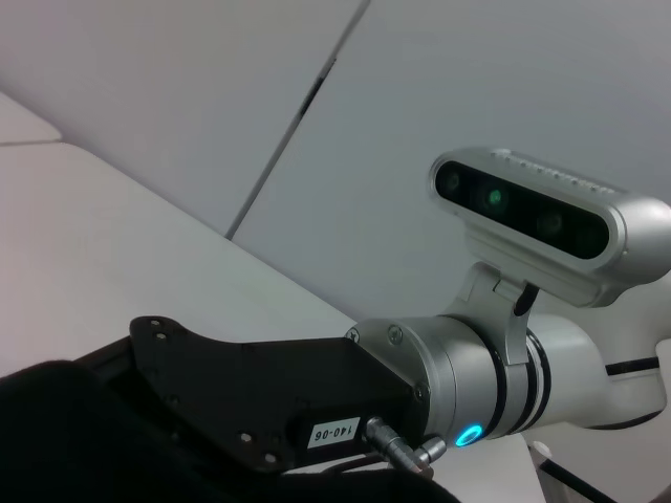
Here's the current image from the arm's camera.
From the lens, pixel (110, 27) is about 67.8 centimetres away.
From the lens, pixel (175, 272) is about 55.0 centimetres away.
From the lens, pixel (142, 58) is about 67.9 centimetres away.
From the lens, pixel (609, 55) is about 60.6 centimetres away.
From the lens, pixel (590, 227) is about 18.4 centimetres away.
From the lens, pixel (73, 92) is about 70.0 centimetres away.
